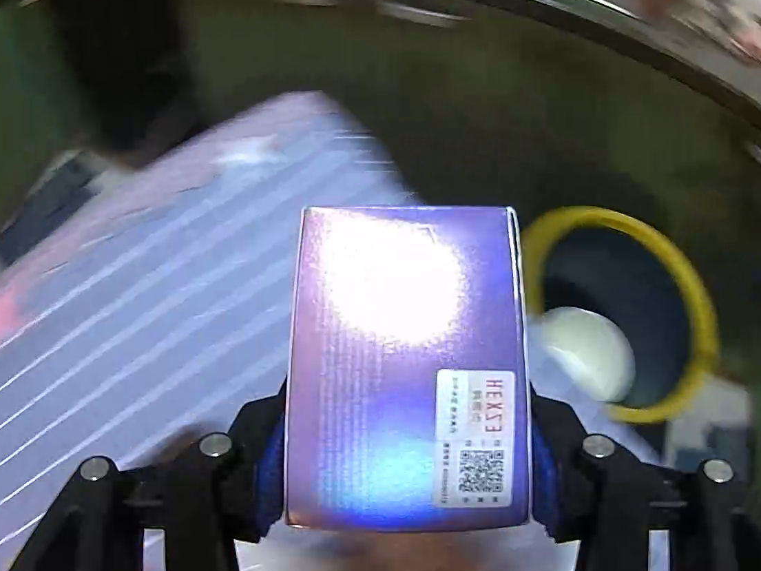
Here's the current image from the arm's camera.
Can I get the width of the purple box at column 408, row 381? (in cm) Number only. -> 5.1
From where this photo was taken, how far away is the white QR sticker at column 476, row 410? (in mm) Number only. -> 82
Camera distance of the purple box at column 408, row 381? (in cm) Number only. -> 8.5
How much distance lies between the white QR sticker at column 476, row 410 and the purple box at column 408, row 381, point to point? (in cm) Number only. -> 1.5
